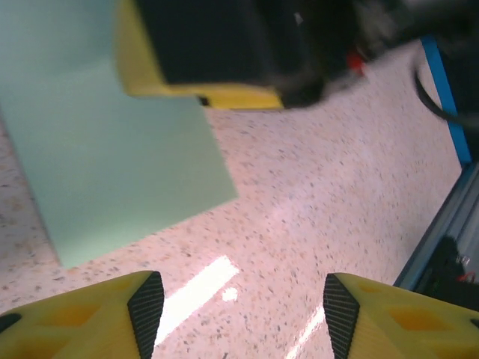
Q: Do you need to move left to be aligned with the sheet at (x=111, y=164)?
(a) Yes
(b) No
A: a
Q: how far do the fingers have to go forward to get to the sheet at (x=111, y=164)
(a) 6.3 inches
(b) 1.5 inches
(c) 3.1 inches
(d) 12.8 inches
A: c
